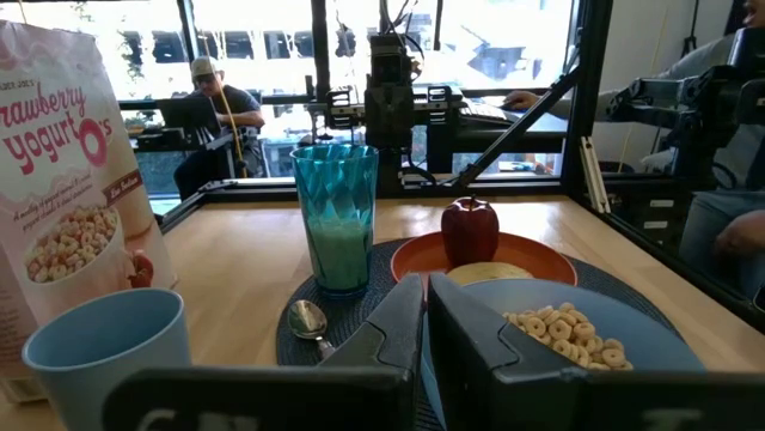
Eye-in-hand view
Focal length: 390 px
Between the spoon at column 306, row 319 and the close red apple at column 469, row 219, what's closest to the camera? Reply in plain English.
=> the spoon
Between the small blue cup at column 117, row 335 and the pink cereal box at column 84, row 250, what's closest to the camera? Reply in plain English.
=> the small blue cup
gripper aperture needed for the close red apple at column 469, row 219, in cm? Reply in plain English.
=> About 6.4 cm across.
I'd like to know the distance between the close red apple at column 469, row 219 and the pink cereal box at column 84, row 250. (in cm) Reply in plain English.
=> About 37.4 cm, straight-line.
